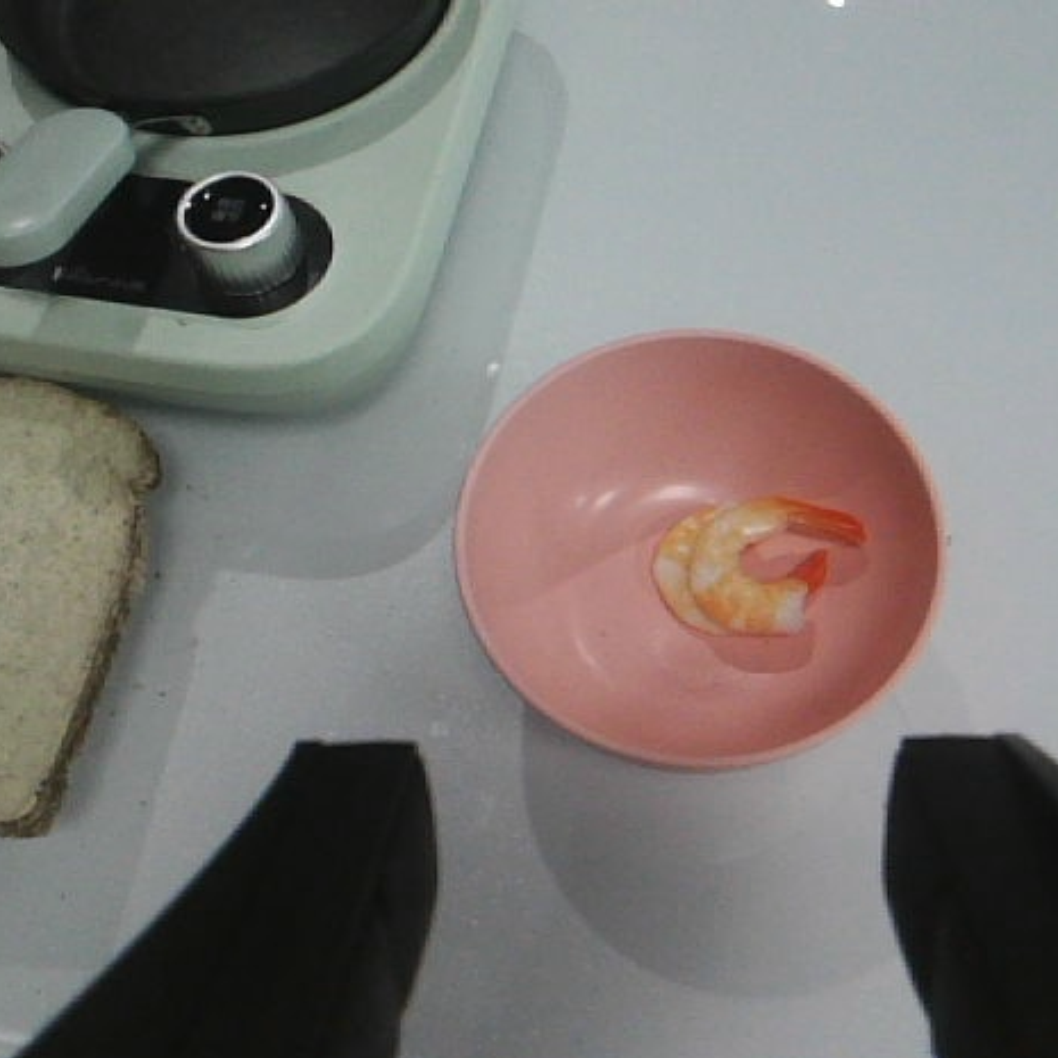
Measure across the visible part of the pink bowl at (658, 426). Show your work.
True size ≈ 13.3 cm
Edges: (456, 550), (943, 550)
Apparent size = 943 − 456 = 487 px
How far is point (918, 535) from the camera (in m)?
0.318
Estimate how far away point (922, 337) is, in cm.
41.0
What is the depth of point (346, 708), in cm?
34.6
